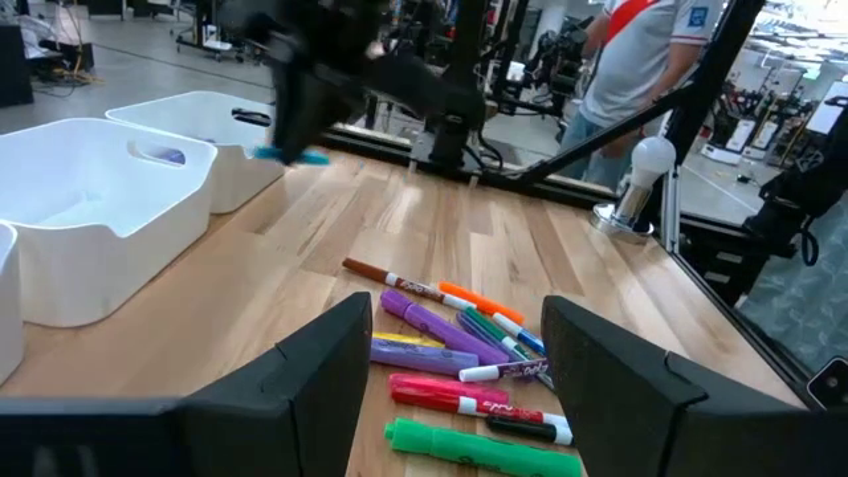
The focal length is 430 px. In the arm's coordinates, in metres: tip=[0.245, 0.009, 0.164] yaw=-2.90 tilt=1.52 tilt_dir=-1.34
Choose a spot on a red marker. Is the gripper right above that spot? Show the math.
Red marker: at (440, 402)
Where the gripper would land: below the picture
Error right in the picture: about 0.031 m
Error up in the picture: about 0.130 m
Picture right, in the arm's axes = (cos(yaw), sin(yaw)) = (cos(-2.90), sin(-2.90)) = (-0.971, -0.239)
Picture up, in the arm's axes = (-sin(yaw), cos(yaw)) = (0.239, -0.971)
Move = error right * picture right + error up * picture up = 0.031 * (-0.971, -0.239) + 0.130 * (0.239, -0.971) = (0.001, -0.134) m
New position = tip + move = (0.245, 0.009) + (0.001, -0.134) = (0.246, -0.125) m
Length of the move = sqrt(0.001^2 + (-0.134)^2) = 0.134 m
Lined up (within 0.02 m)? 0.134 >= 0.02, so no
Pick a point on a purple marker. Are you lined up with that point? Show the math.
Purple marker: at (414, 313)
Where the gripper would land: below the picture
Error right in the picture: about 0.007 m
Error up in the picture: about 0.218 m
Picture right, in the arm's axes = (cos(yaw), sin(yaw)) = (cos(-2.90), sin(-2.90)) = (-0.971, -0.239)
Picture up, in the arm's axes = (-sin(yaw), cos(yaw)) = (0.239, -0.971)
Move = error right * picture right + error up * picture up = 0.007 * (-0.971, -0.239) + 0.218 * (0.239, -0.971) = (0.045, -0.213) m
New position = tip + move = (0.245, 0.009) + (0.045, -0.213) = (0.290, -0.204) m
Length of the move = sqrt(0.045^2 + (-0.213)^2) = 0.218 m
Lined up (within 0.02 m)? 0.218 >= 0.02, so no
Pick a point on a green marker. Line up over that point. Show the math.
Green marker: at (496, 451)
Where the gripper would land: below the picture
Error right in the picture: about 0.063 m
Error up in the picture: about 0.094 m
Picture right, in the arm's axes = (cos(yaw), sin(yaw)) = (cos(-2.90), sin(-2.90)) = (-0.971, -0.239)
Picture up, in the arm's axes = (-sin(yaw), cos(yaw)) = (0.239, -0.971)
Move = error right * picture right + error up * picture up = 0.063 * (-0.971, -0.239) + 0.094 * (0.239, -0.971) = (-0.039, -0.106) m
New position = tip + move = (0.245, 0.009) + (-0.039, -0.106) = (0.206, -0.097) m
Length of the move = sqrt((-0.039)^2 + (-0.106)^2) = 0.113 m
Lined up before the move (within 0.02 m)? 0.113 >= 0.02, so no
